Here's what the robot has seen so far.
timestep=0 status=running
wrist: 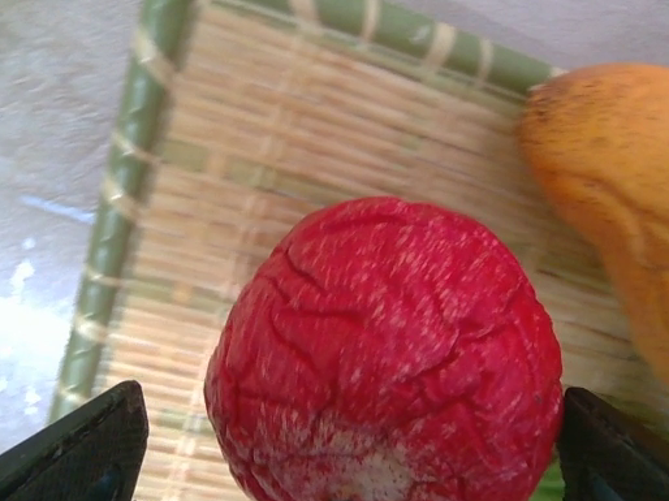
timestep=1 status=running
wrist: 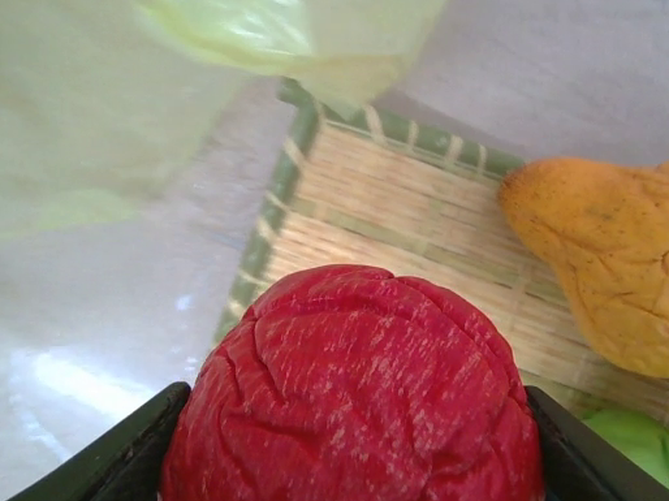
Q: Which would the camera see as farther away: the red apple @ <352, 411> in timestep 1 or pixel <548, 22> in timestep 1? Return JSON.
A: {"value": "pixel <548, 22> in timestep 1"}
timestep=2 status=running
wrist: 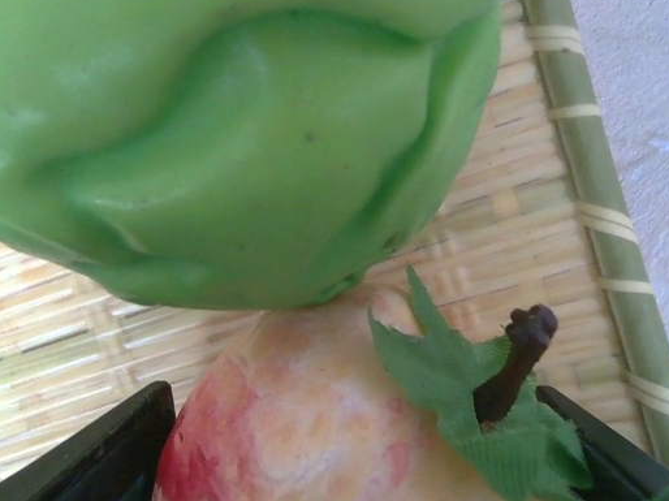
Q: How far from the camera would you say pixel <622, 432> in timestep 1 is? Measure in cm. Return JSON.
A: {"value_cm": 15.5}
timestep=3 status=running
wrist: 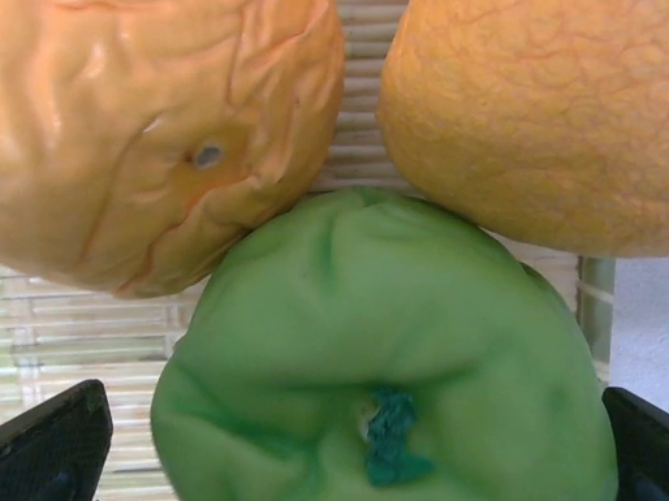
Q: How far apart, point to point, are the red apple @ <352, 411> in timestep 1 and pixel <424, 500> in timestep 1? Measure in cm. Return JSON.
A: {"value_cm": 1.4}
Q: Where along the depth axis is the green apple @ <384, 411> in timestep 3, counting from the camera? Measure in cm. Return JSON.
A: {"value_cm": 6.3}
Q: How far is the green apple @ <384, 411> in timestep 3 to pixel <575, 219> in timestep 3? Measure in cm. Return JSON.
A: {"value_cm": 3.4}
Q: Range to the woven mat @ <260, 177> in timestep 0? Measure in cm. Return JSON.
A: {"value_cm": 12.1}
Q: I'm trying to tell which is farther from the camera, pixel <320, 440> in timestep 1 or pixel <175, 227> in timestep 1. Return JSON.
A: {"value": "pixel <175, 227> in timestep 1"}
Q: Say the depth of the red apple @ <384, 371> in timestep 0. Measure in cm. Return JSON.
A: {"value_cm": 7.4}
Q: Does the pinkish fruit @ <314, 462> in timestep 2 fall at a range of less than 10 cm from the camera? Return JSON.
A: {"value": true}
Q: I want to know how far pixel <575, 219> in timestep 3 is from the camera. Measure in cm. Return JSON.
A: {"value_cm": 6.3}
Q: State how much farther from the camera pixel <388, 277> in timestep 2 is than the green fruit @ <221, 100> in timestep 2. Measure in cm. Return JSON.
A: {"value_cm": 6.2}
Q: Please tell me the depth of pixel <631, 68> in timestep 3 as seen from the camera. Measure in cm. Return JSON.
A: {"value_cm": 5.0}
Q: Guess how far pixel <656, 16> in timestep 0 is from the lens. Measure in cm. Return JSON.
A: {"value_cm": 12.8}
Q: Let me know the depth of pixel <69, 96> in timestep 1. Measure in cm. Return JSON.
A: {"value_cm": 22.2}
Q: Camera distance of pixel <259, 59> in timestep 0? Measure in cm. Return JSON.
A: {"value_cm": 10.9}
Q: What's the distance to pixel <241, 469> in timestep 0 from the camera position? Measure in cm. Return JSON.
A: {"value_cm": 8.4}
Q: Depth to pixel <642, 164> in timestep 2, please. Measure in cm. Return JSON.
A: {"value_cm": 10.1}
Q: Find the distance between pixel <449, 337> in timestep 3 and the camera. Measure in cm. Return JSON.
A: {"value_cm": 6.1}
